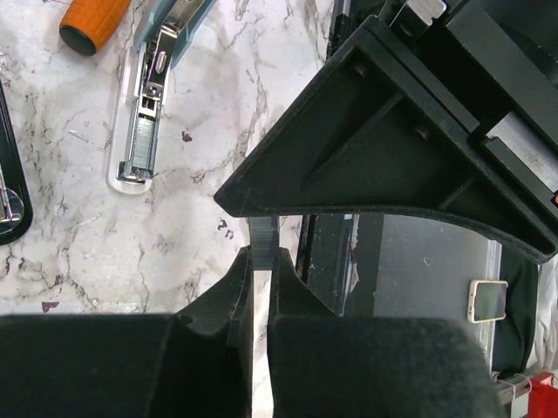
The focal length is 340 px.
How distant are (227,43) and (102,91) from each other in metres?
0.118

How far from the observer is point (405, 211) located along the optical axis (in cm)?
12.1

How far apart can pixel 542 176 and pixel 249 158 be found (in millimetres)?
96

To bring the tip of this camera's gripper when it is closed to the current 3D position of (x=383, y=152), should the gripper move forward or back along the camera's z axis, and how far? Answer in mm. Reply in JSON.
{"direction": "back", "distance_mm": 29}

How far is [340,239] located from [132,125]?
25.7 cm

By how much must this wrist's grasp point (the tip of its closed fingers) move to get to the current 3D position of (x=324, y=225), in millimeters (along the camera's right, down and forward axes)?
(55, -4, 236)

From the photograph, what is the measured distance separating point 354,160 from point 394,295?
0.399 m

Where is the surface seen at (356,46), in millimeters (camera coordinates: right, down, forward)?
(23, -51, 104)

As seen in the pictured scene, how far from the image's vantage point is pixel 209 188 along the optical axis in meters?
0.290

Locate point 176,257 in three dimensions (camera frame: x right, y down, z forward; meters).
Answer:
(-0.084, 0.035, 0.272)

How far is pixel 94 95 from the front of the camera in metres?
0.232

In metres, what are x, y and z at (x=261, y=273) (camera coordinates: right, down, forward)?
(-0.020, 0.058, 0.327)

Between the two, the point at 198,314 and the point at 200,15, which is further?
the point at 200,15

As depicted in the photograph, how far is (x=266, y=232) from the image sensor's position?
147 millimetres

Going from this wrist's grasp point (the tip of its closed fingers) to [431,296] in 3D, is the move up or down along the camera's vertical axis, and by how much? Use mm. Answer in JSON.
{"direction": "down", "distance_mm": 115}

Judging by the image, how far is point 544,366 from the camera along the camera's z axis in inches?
35.13

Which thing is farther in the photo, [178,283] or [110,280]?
[178,283]

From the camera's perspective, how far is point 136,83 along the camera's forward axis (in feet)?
0.731

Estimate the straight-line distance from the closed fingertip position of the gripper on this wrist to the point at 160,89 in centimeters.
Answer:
15.0

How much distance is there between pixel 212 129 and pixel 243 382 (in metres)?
0.230

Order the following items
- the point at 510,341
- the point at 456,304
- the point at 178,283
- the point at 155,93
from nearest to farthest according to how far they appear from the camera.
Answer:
the point at 155,93
the point at 178,283
the point at 456,304
the point at 510,341

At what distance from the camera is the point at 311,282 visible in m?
0.373

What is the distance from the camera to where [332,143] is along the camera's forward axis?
12.2 cm

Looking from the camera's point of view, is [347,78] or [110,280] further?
[110,280]

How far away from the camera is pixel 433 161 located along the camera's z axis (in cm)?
11.9

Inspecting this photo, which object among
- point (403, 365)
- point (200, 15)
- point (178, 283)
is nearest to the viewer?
point (403, 365)

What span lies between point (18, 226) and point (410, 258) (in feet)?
1.506
